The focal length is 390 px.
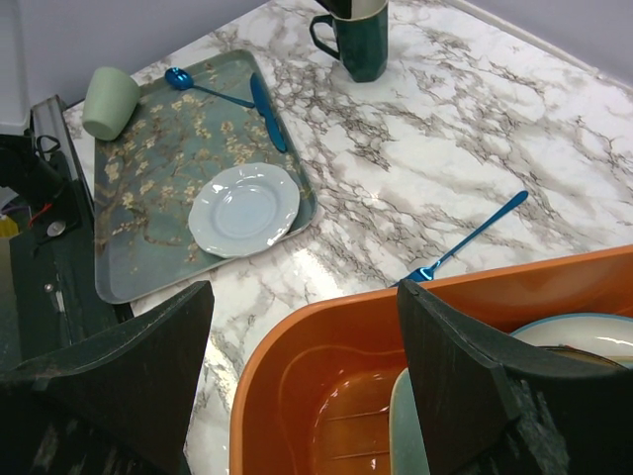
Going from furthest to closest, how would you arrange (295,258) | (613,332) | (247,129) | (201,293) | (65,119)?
(65,119)
(247,129)
(295,258)
(613,332)
(201,293)

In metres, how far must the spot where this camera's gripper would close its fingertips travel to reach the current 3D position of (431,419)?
0.06

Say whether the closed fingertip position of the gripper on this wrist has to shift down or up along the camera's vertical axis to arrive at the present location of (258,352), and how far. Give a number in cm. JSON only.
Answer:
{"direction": "down", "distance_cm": 5.3}

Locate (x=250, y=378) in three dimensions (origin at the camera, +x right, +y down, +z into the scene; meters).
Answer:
(-0.042, 0.086, 0.240)

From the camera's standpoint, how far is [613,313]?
0.988 feet

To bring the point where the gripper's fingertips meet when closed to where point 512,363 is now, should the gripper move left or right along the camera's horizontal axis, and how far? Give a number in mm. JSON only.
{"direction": "right", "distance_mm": 41}

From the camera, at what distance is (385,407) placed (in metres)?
0.36

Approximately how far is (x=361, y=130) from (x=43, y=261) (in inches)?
19.75

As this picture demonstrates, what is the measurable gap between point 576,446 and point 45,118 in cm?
95.0

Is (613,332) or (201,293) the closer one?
(201,293)

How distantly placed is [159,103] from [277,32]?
0.27 m

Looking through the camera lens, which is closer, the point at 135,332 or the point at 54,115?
the point at 135,332

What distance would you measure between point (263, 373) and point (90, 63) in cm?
81.8

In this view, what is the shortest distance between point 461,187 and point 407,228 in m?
0.09

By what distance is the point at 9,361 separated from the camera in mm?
478

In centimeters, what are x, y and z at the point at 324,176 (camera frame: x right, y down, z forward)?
(0.8, -8.7, 54.0)

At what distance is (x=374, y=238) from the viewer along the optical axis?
473mm

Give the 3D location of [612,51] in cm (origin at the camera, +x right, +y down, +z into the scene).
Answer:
(40.7, -26.0, 53.3)

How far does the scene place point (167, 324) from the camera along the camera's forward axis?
106 millimetres

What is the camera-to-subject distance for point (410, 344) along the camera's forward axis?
0.421ft

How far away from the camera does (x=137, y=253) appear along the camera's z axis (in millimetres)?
526

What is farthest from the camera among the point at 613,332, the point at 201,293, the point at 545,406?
the point at 613,332

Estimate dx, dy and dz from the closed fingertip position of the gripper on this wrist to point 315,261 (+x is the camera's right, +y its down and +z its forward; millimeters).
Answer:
(1, 7, 323)

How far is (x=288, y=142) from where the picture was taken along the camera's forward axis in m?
0.57

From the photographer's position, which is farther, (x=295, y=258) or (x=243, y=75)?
(x=243, y=75)

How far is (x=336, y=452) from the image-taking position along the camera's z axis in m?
0.34

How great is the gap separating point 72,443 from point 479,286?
0.780ft
